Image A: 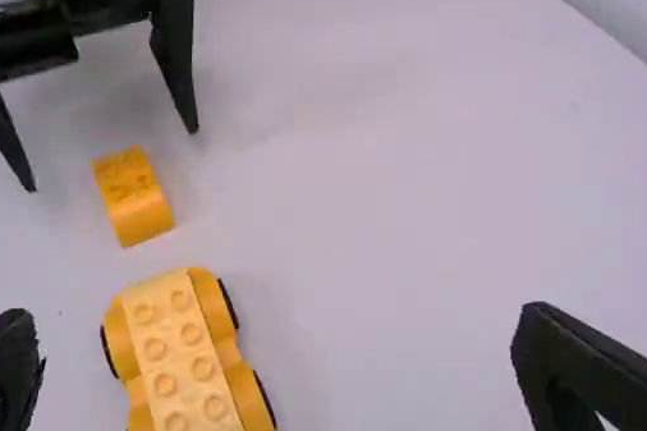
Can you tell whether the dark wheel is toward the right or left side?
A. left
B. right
A.
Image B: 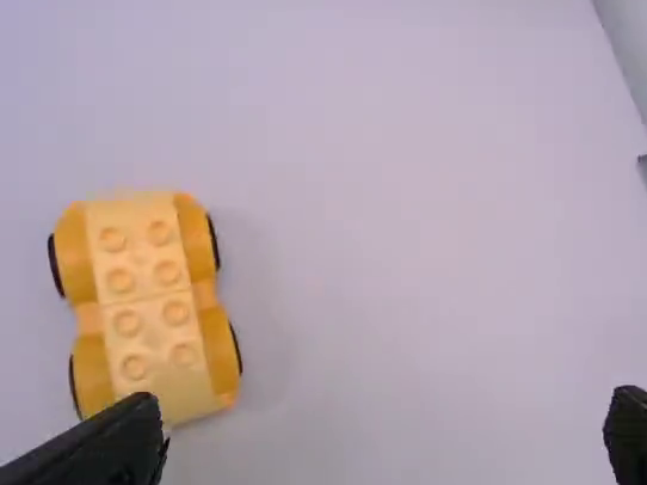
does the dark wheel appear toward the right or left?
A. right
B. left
B.
